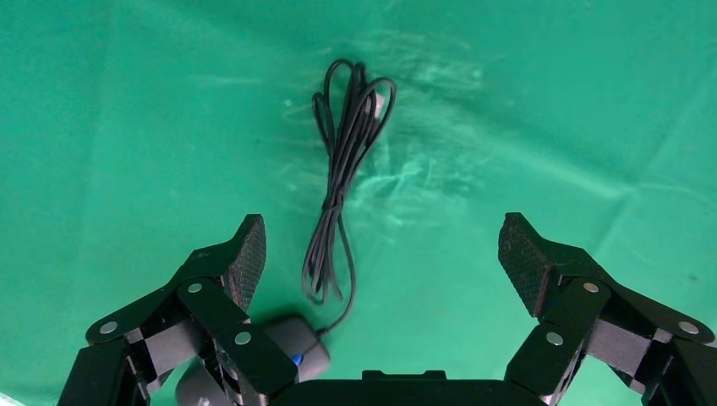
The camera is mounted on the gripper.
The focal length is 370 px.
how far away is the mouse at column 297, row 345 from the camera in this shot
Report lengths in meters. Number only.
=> 0.247
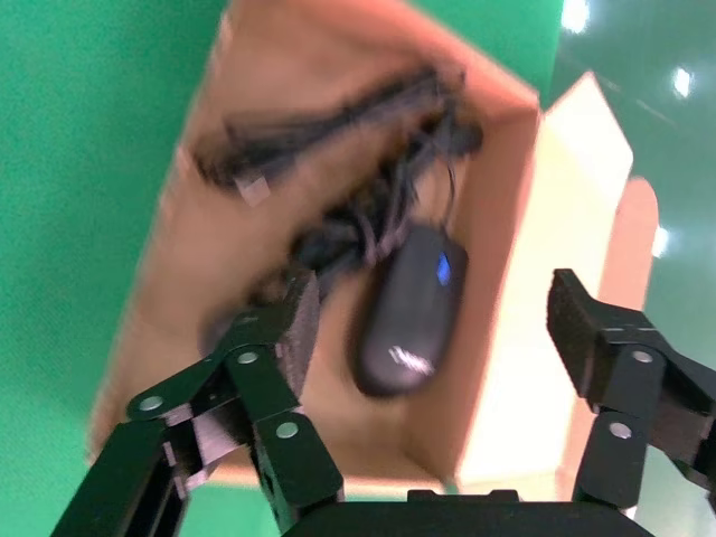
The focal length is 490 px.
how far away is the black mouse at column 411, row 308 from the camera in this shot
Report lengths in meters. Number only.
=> 0.290
